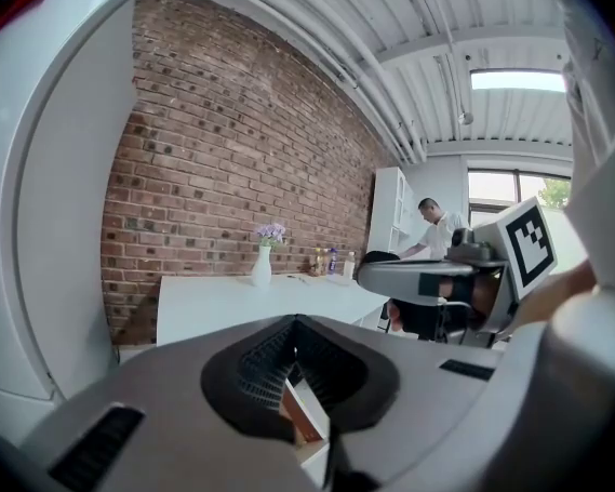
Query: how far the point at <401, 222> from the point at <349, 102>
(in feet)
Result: 4.8 feet
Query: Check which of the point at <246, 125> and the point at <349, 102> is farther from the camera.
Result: the point at <349, 102>
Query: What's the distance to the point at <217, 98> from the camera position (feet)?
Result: Its depth is about 1.9 feet.
